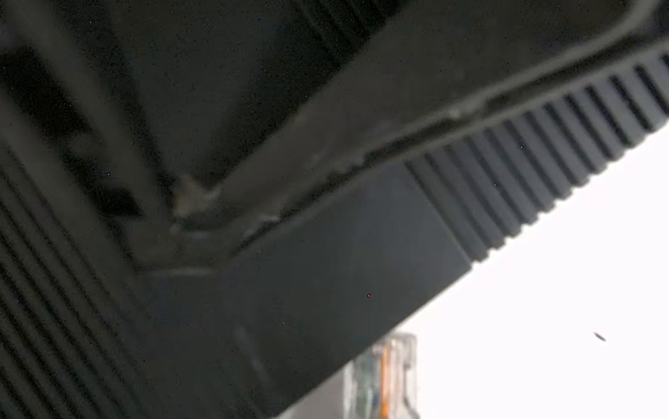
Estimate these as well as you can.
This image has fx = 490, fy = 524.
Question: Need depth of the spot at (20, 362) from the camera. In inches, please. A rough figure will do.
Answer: 3 inches

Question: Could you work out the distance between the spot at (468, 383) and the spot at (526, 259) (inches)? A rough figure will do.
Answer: 1 inch

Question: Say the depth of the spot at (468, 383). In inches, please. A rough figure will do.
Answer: 4 inches

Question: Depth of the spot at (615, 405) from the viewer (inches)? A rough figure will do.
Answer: 4 inches

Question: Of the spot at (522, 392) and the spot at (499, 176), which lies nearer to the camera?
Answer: the spot at (499, 176)

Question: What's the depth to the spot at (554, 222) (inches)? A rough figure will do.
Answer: 4 inches

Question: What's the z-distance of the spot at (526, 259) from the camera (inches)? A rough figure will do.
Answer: 4 inches

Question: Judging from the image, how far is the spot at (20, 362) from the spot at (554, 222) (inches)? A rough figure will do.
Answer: 4 inches

